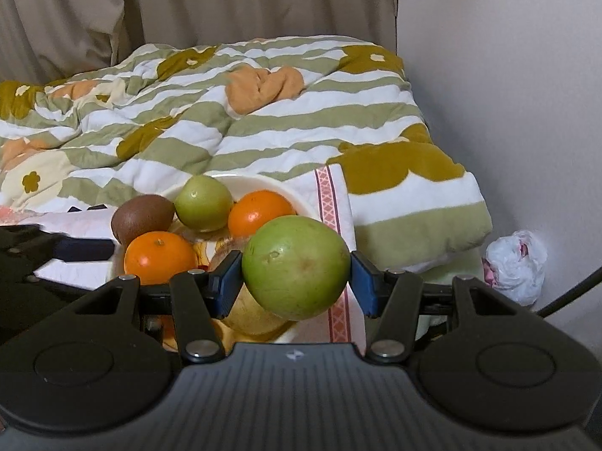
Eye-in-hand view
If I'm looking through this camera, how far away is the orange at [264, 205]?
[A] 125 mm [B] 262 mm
B
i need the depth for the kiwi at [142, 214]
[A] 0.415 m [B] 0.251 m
B
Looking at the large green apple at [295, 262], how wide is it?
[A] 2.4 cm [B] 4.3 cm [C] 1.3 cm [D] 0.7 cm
B
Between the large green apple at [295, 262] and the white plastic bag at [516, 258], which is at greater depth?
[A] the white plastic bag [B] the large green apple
A
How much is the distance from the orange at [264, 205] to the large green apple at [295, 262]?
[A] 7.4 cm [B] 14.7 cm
B
